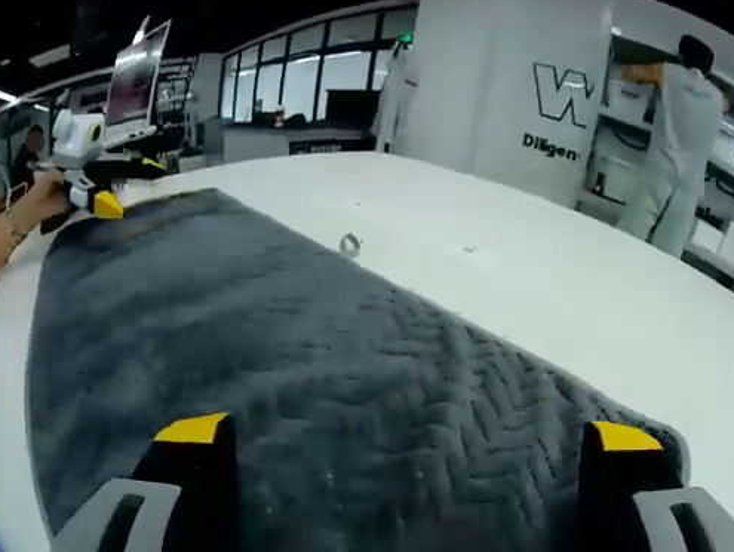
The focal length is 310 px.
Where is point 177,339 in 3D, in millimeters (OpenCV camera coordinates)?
(-133, 42, 186)

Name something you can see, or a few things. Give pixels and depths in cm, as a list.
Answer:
- cloth (177,282): 24.5 cm

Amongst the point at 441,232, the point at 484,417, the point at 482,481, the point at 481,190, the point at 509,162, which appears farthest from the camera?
the point at 509,162

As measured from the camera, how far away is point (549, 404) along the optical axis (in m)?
0.164

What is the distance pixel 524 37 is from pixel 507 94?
0.561 m

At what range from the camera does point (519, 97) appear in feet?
6.607

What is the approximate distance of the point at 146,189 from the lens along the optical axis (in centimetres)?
55.4

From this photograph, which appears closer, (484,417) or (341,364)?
(484,417)

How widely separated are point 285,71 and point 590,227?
5417 mm

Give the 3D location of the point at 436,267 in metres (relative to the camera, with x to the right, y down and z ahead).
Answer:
(0.074, -0.009, 0.330)

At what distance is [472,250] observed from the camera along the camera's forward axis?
38.5 cm

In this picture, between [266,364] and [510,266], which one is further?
[510,266]

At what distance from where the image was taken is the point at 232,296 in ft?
0.779

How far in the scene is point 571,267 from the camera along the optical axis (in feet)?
1.228

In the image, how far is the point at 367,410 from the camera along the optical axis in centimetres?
15.7

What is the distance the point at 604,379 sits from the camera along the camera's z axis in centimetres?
18.9

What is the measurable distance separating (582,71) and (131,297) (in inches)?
110.16

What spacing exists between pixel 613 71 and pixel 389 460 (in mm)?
2715
